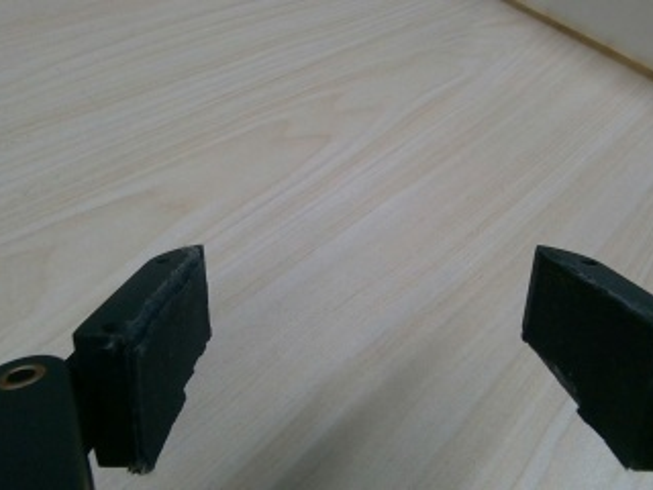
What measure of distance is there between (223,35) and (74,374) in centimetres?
25.4

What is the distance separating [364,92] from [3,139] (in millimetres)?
181

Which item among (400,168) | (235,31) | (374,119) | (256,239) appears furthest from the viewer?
(235,31)

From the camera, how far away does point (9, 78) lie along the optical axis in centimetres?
22.6

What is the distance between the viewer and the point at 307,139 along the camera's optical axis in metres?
0.22

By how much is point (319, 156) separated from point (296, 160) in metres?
0.01

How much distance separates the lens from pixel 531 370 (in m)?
0.16

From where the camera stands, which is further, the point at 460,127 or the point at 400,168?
the point at 460,127

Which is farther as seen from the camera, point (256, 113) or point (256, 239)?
point (256, 113)

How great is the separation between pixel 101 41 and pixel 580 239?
0.28m

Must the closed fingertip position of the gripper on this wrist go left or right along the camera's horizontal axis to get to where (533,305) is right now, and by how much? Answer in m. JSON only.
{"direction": "right", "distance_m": 0.036}

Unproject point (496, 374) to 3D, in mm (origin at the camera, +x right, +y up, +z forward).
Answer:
(62, -47, 160)

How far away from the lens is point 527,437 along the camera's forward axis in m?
0.15

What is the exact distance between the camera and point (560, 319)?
89 mm

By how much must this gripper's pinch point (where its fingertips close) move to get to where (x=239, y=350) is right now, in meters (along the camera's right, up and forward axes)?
(-0.040, -0.029, 0.041)

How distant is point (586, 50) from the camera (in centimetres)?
31.2

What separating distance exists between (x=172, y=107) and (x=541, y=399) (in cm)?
21.2

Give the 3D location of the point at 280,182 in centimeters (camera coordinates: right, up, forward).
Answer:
(-2.1, 2.9, 20.4)

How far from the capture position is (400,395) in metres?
0.15

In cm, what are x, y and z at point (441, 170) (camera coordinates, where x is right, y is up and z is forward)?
(5.8, 3.7, 22.1)

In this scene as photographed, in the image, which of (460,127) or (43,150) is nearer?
(43,150)

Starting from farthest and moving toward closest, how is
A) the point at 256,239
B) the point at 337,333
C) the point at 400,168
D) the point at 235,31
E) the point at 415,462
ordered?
1. the point at 235,31
2. the point at 400,168
3. the point at 256,239
4. the point at 337,333
5. the point at 415,462

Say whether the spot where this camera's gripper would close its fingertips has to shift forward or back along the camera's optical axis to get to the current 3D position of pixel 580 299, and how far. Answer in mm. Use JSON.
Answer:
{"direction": "back", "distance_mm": 30}

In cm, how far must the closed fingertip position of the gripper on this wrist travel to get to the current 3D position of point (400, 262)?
7.5

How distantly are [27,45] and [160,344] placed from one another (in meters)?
0.25

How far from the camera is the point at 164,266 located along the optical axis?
0.286 ft

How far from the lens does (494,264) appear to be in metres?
0.19
